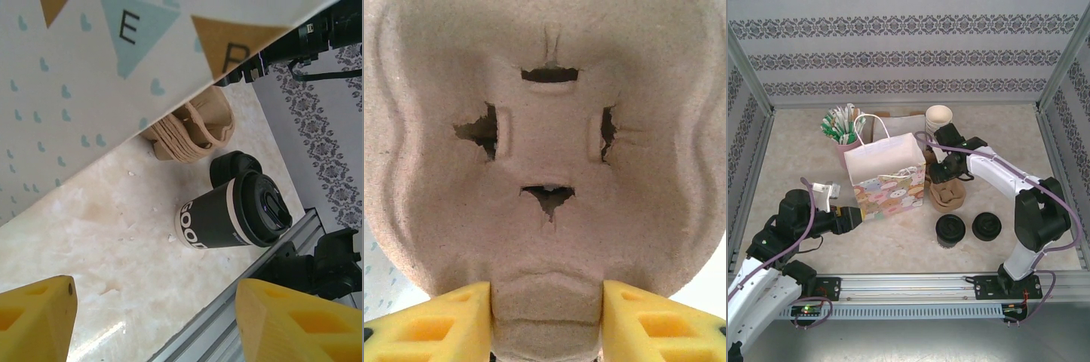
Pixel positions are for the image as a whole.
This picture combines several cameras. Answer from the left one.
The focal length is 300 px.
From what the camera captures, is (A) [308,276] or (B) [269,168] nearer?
(A) [308,276]

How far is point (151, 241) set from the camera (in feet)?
1.174

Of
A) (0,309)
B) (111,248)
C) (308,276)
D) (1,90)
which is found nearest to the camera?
(0,309)

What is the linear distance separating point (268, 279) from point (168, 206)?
23.2 cm

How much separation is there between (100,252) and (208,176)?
242 mm

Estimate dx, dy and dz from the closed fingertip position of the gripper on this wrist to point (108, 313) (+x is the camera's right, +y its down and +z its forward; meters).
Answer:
(-0.065, 0.097, 0.195)

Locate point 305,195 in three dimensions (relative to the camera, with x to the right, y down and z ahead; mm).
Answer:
(322, 38, 798)

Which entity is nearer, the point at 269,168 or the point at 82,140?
the point at 82,140

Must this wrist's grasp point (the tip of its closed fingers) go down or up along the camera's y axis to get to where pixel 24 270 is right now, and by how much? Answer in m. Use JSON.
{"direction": "down", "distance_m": 0.042}

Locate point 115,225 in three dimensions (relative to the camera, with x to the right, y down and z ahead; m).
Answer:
(-0.074, 0.049, 0.327)

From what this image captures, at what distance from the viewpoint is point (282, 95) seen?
2.584ft

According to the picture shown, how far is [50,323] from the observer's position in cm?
7.0

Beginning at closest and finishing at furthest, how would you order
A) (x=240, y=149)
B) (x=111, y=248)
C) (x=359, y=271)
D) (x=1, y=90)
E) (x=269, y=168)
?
(x=1, y=90) < (x=111, y=248) < (x=359, y=271) < (x=240, y=149) < (x=269, y=168)

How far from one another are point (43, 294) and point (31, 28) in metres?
0.068

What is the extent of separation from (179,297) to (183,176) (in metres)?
0.169

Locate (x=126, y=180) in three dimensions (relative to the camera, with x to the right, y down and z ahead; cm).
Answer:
(-6.6, 0.0, 35.9)

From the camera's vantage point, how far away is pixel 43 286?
0.079m

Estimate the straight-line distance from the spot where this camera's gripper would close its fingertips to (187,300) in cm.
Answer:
30.1

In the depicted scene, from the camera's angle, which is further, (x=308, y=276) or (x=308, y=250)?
(x=308, y=250)

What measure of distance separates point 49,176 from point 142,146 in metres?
0.302

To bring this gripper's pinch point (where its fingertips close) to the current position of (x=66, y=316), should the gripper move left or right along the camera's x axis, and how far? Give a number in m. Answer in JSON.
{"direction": "left", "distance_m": 0.025}

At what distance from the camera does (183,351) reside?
0.342 meters

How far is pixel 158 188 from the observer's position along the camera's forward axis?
0.396 meters

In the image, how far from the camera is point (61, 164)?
94 mm

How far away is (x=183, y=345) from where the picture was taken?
0.345 meters

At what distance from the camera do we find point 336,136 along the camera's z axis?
0.732 metres

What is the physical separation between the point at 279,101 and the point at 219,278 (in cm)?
54.2
